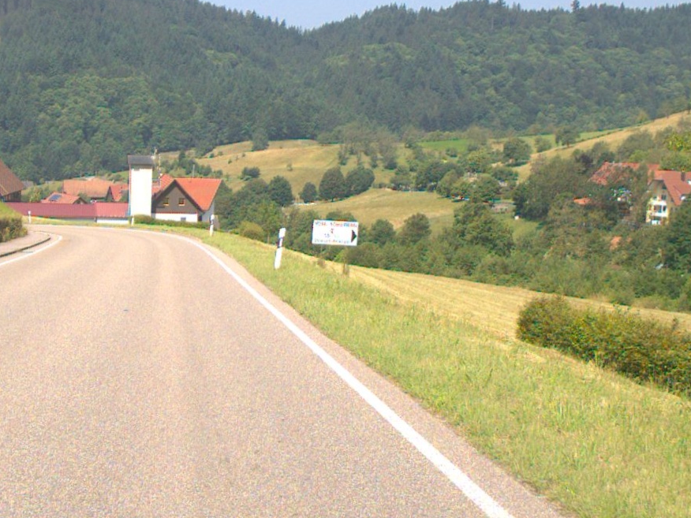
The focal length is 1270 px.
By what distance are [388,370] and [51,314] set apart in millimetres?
7340

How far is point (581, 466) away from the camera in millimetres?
7650

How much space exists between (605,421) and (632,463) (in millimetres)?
1150

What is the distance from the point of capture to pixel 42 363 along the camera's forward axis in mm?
12461

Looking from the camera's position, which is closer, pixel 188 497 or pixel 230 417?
pixel 188 497

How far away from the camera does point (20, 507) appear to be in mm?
6595

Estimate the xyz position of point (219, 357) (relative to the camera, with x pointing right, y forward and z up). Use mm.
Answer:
(-1304, 13119, -967)

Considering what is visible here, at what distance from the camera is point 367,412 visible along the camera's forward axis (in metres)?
9.82

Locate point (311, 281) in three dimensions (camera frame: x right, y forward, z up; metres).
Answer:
(-0.69, 25.14, -0.41)

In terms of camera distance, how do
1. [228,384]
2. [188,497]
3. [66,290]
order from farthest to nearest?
[66,290]
[228,384]
[188,497]

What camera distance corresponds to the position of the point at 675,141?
20815 millimetres

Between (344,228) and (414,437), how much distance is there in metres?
31.0

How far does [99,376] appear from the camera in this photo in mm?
11510

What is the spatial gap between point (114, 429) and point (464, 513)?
3017 mm

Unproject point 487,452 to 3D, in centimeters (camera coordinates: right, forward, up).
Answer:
(90, 834, -118)

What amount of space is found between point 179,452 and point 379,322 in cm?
840

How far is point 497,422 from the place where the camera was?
906cm

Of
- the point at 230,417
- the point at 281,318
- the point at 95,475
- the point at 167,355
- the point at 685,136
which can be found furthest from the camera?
the point at 685,136

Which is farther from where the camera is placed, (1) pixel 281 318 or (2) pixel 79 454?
(1) pixel 281 318

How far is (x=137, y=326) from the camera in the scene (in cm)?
1625

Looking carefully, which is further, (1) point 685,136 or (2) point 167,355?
(1) point 685,136

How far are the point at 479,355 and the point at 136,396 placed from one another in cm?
368

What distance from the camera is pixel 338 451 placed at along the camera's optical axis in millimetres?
8164
